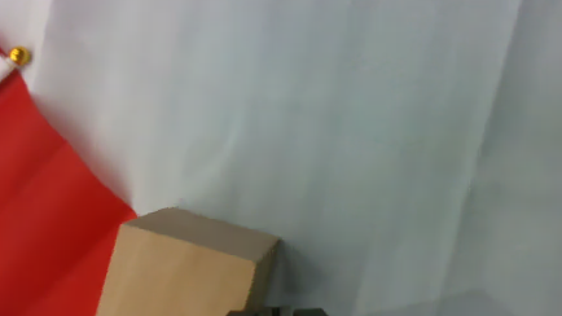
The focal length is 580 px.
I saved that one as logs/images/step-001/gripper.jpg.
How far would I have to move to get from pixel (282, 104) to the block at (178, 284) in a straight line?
10.7 cm
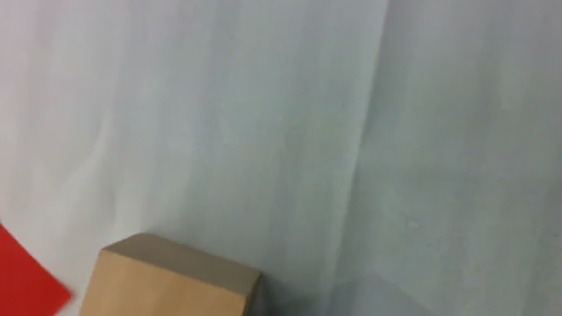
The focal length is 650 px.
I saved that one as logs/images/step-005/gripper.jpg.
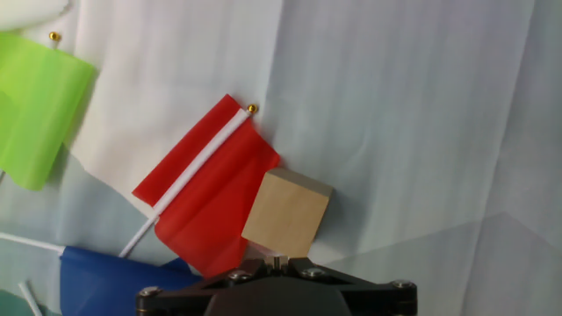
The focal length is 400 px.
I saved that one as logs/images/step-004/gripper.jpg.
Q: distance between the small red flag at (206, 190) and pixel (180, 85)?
10.7 cm
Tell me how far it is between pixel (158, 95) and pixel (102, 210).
13.5 cm
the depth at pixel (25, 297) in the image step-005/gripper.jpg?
29.4 cm
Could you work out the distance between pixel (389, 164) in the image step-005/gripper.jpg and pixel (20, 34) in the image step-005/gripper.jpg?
17.6 cm
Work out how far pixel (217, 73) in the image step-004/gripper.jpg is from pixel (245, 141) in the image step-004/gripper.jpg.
7.2 cm
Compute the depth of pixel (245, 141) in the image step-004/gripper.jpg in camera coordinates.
38.5 cm
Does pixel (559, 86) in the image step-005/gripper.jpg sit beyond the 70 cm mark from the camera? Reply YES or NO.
NO
